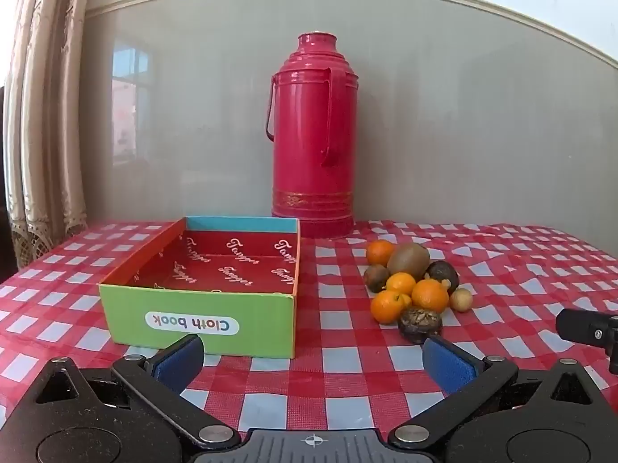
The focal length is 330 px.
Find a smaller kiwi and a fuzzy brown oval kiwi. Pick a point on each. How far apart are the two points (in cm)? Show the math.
Smaller kiwi: pixel (376, 278), depth ≈ 36.4 cm
Fuzzy brown oval kiwi: pixel (408, 258), depth ≈ 36.0 cm
Difference across the image ≈ 4.2 cm
Depth difference = 36.4 − 36.0 = 0.4 cm
Total distance = √(difference across the image² + depth difference²) = √(4.2² + 0.4²) = 4.2 cm
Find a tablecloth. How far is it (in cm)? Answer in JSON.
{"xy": [515, 270], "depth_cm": 42.1}
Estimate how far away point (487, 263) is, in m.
0.452
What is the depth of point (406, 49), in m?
0.580
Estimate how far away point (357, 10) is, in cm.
55.0
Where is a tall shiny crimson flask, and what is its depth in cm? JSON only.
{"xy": [311, 137], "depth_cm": 49.5}
